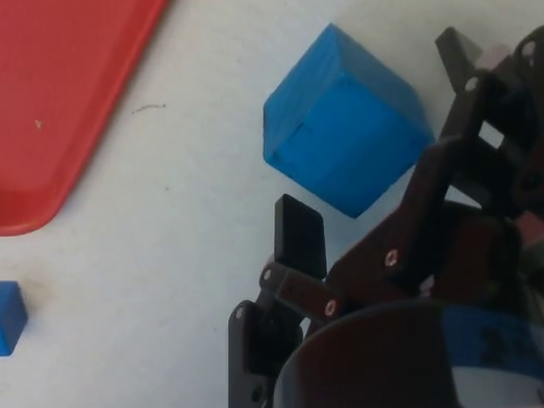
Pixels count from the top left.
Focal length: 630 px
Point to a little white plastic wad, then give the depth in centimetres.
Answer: not in this picture
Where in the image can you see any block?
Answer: (x=344, y=136)
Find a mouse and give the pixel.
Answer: no mouse visible
